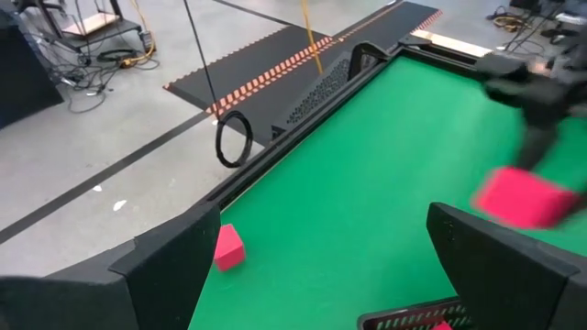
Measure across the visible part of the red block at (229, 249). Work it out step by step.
Physical span ≈ 4.4 cm
Edges: (229, 225), (229, 268)
Span in pixels = 268 - 225 = 43 px
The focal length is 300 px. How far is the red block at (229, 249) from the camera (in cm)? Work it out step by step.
Distance from the camera = focal length · physical span / span in pixels = 300 · 4.4 / 43 = 30.7 cm
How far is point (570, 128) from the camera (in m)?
0.488
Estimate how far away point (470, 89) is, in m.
0.564
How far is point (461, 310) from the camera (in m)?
0.250
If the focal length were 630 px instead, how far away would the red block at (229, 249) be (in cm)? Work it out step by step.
Distance from the camera = focal length · physical span / span in pixels = 630 · 4.4 / 43 = 64.5 cm
